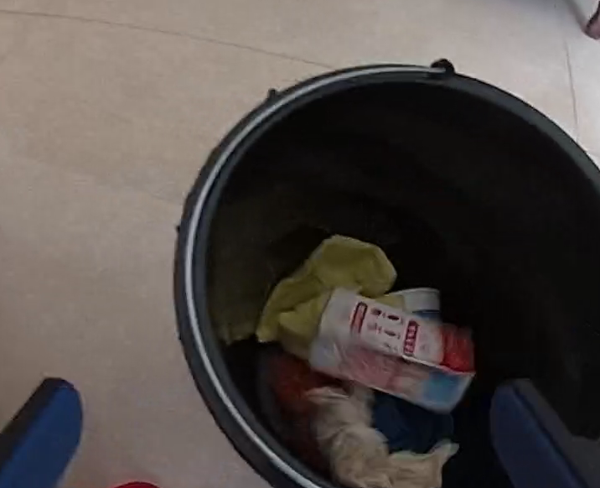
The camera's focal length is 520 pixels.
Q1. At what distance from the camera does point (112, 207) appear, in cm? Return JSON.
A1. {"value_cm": 50.3}

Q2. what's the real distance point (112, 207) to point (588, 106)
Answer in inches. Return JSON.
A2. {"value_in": 25.3}

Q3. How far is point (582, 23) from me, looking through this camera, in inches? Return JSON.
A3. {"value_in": 28.8}

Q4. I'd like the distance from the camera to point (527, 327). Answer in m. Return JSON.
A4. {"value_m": 0.337}

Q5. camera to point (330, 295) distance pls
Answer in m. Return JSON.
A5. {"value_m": 0.369}

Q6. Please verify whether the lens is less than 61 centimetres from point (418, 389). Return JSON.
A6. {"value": true}

